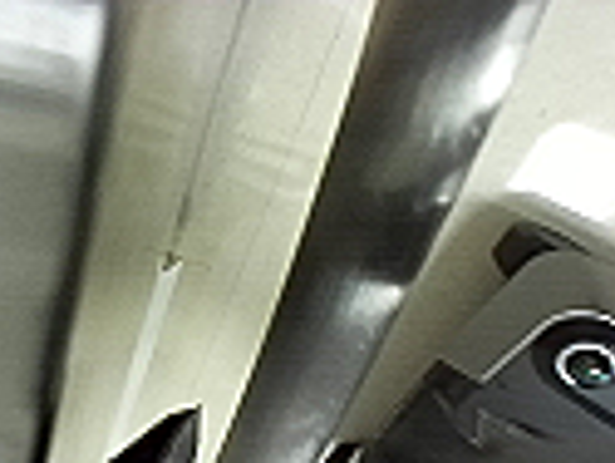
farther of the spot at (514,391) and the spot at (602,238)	the spot at (602,238)
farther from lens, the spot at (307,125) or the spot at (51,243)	the spot at (307,125)
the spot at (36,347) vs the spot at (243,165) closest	the spot at (36,347)
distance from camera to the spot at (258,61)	78.4 cm
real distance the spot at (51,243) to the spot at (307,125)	70.5 cm
